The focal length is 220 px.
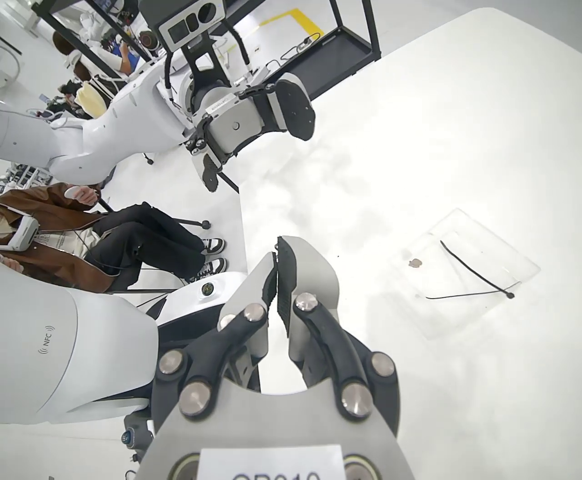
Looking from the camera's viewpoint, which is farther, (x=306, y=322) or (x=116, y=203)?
(x=116, y=203)

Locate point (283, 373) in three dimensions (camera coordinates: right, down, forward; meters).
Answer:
(-0.003, 0.187, 0.283)

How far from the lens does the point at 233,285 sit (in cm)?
69.4

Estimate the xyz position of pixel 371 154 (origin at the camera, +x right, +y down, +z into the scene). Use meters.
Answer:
(0.140, -0.125, 0.355)

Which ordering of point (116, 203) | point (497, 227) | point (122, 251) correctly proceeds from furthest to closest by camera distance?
point (116, 203) → point (122, 251) → point (497, 227)

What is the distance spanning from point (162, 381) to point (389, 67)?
56.4cm

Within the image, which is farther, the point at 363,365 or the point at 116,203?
the point at 116,203

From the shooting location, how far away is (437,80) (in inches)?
13.70

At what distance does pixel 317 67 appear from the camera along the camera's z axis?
2.977 ft

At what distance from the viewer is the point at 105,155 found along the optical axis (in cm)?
36.9

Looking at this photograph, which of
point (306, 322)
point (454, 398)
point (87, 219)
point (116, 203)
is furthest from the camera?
point (116, 203)

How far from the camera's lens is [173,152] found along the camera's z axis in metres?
2.09

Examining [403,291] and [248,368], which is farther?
[403,291]

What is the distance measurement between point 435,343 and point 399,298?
5.6 centimetres

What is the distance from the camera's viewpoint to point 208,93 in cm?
25.2

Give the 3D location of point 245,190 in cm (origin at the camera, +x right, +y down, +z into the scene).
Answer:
(-8.7, -8.8, 48.0)

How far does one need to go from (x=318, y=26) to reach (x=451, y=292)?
2.37 m

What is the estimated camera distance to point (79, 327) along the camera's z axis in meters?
0.33

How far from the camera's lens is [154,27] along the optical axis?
16.5 cm

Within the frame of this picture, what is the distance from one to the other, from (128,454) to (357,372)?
5.628 ft

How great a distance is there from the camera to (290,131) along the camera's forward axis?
24.2cm

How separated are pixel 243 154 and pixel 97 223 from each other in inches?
36.89

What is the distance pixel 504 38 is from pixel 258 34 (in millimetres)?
2831
